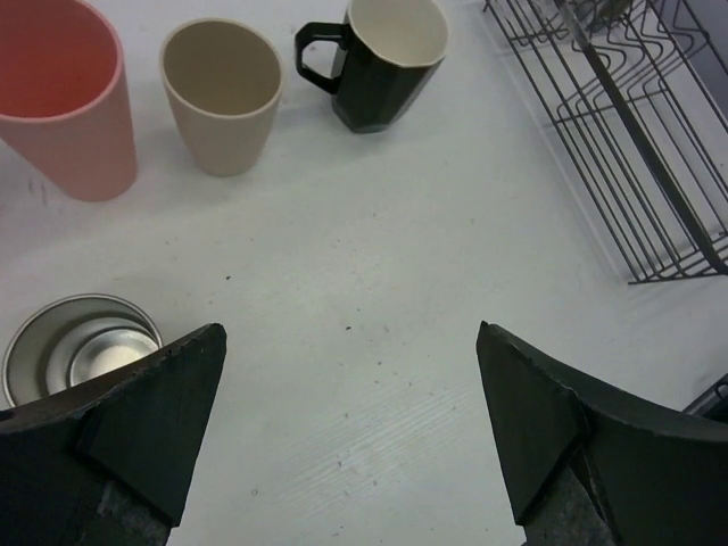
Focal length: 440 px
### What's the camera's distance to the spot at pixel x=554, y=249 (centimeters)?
Approximately 45.9 cm.

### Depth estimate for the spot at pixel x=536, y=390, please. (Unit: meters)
About 0.103 m from the camera.

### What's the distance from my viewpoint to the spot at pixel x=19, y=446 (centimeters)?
Estimated at 6.3 cm.

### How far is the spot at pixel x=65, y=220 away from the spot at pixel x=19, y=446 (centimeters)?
Just about 33.0 cm.

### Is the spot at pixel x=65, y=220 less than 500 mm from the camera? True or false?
true

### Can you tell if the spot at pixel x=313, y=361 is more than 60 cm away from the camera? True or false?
false

